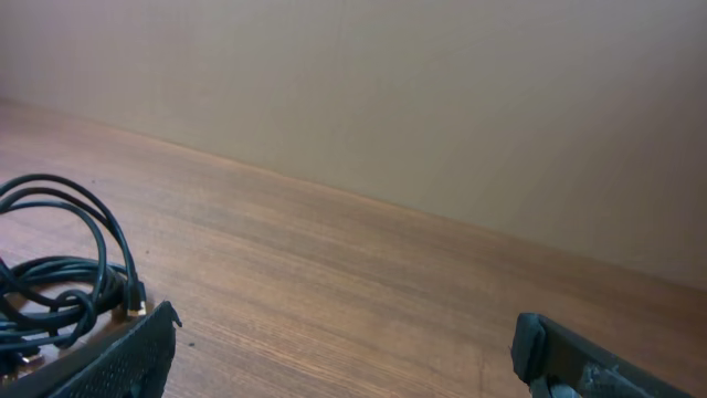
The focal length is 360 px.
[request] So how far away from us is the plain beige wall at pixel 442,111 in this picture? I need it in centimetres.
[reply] 56.3 cm
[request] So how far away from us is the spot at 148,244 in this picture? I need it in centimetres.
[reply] 41.1 cm
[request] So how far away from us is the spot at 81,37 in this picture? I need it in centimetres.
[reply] 68.0 cm
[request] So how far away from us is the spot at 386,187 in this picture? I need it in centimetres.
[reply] 63.1 cm
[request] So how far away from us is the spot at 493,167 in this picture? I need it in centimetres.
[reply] 57.4 cm
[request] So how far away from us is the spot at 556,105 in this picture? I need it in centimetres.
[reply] 52.0 cm
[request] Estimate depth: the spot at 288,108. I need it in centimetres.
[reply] 62.6 cm
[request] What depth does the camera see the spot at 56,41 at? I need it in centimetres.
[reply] 69.6 cm
